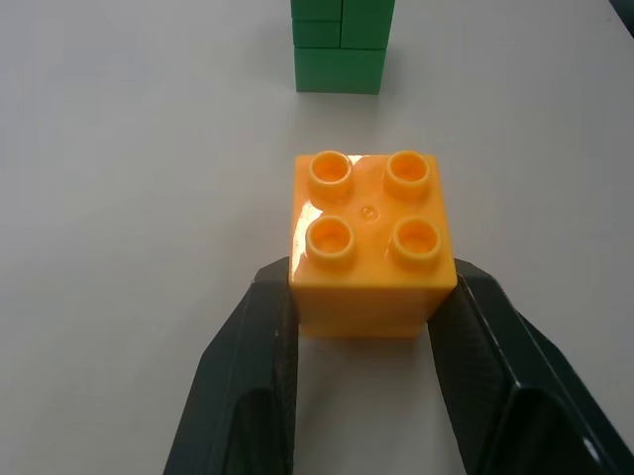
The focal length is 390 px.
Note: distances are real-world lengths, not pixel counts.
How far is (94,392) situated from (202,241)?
1.80 inches

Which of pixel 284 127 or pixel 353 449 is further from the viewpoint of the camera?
pixel 284 127

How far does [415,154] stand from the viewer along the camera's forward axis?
84 mm

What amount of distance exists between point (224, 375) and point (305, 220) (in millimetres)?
36

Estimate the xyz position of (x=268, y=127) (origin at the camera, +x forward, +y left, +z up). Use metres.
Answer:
(0.141, 0.017, 0.040)

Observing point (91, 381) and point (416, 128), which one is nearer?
point (91, 381)

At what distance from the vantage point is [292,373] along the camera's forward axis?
0.250 ft

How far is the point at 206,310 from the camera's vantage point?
0.10m

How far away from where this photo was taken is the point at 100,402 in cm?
9.1

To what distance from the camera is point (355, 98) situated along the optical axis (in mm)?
150

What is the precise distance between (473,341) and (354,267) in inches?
0.99

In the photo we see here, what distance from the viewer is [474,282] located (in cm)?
7.7

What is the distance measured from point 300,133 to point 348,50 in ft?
0.11

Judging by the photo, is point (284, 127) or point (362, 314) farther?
point (284, 127)

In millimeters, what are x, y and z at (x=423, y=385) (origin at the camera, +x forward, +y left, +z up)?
(91, -25, -34)

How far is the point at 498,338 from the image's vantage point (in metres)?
0.06

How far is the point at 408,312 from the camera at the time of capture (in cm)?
8.5

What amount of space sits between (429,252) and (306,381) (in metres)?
0.04

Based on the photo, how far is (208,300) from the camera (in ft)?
0.34

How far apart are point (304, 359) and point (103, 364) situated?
5.0cm

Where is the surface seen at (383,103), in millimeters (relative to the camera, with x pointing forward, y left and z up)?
(148, -25, 52)
